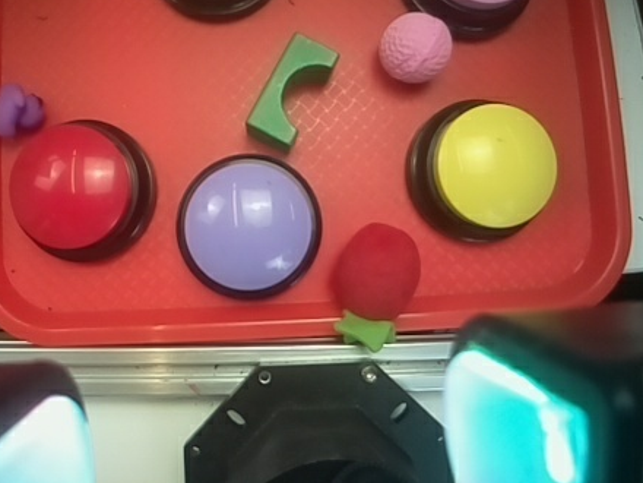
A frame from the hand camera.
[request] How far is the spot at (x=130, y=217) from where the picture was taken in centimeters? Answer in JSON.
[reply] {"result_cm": 27.3}
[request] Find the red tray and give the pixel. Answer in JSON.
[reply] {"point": [89, 25]}
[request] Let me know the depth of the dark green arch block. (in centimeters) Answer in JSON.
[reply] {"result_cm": 27.1}
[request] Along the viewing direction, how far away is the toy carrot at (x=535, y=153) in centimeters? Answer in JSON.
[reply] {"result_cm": null}
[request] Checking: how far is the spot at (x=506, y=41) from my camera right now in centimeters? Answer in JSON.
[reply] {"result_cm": 31.9}
